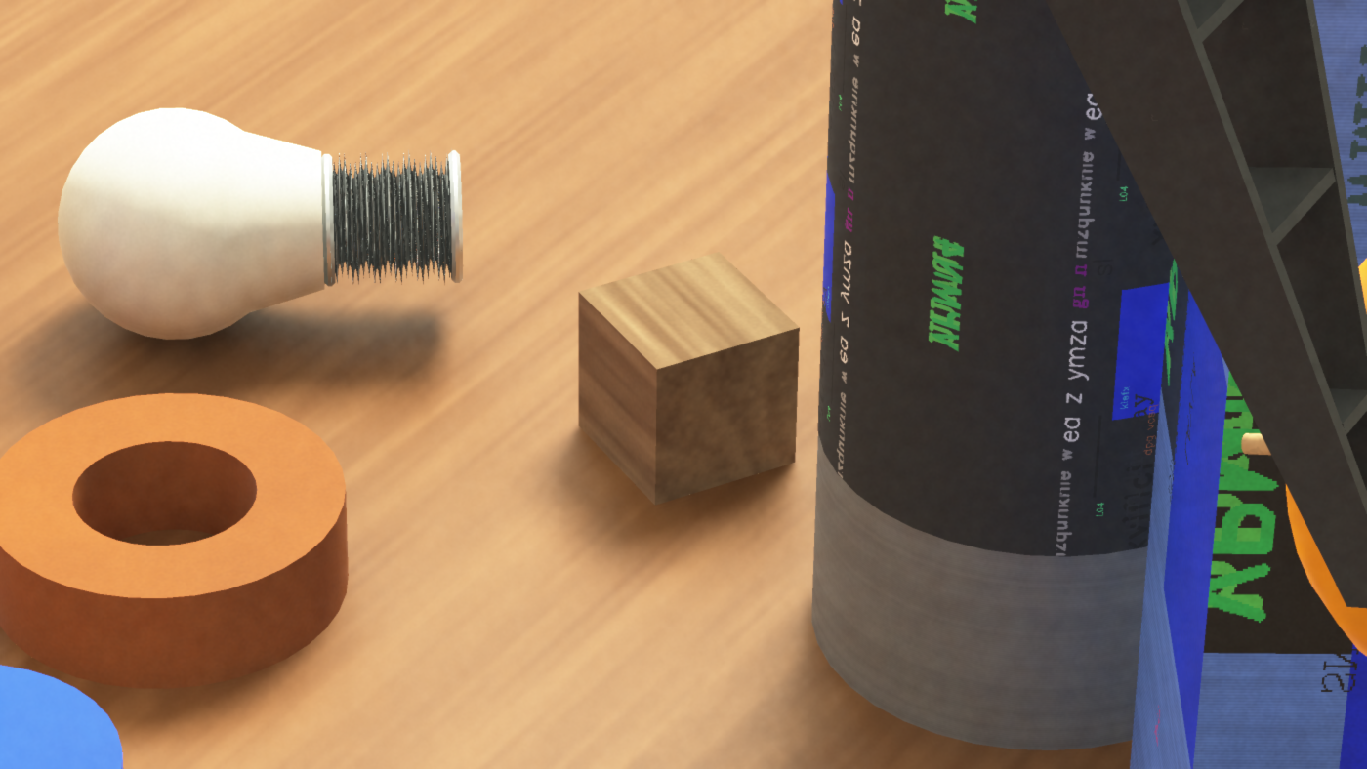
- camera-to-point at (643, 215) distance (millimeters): 953
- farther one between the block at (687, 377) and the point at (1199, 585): block at (687, 377)
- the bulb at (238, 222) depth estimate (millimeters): 889
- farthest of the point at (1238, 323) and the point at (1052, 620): point at (1052, 620)
